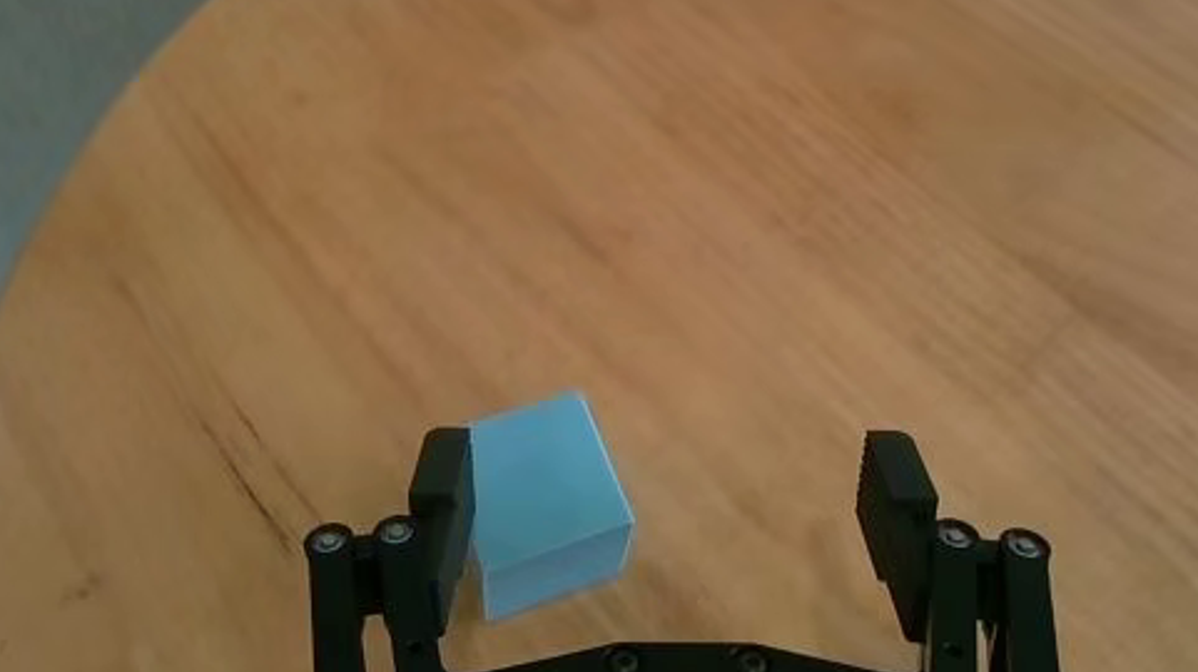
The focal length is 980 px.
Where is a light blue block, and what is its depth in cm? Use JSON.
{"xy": [554, 518], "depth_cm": 18.4}
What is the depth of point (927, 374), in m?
0.245
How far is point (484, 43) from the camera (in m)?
0.309
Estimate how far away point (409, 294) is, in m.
0.249
